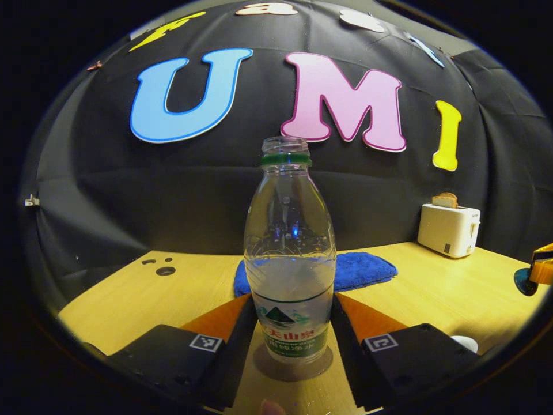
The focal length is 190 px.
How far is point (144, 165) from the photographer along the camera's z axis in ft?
1.176

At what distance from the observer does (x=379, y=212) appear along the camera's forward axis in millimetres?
464

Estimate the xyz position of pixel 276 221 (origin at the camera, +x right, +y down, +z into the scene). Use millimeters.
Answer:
(0, 8, 94)

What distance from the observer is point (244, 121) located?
35.4 centimetres

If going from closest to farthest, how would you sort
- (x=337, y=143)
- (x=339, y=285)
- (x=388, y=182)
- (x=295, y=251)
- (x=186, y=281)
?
(x=295, y=251) → (x=339, y=285) → (x=186, y=281) → (x=337, y=143) → (x=388, y=182)

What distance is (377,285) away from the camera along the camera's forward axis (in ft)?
0.951

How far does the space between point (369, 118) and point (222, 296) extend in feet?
1.817

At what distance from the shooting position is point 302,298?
91 mm

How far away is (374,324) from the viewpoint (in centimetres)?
7.5

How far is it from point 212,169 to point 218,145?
0.060 m

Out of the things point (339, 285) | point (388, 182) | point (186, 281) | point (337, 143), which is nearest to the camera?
point (339, 285)

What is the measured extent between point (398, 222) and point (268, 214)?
544mm

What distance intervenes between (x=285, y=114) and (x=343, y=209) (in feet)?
0.961

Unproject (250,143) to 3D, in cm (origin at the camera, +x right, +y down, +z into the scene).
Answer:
(-5.7, -15.3, 37.1)

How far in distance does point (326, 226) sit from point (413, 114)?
0.567 m

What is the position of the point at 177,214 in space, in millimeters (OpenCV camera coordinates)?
(-247, 17, 415)

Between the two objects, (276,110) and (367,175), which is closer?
(276,110)

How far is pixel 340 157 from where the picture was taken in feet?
1.310

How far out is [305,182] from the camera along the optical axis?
100 mm

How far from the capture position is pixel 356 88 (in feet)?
1.135

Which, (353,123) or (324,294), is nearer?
(324,294)

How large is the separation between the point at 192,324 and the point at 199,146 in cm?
37.9

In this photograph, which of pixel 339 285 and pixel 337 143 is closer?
pixel 339 285
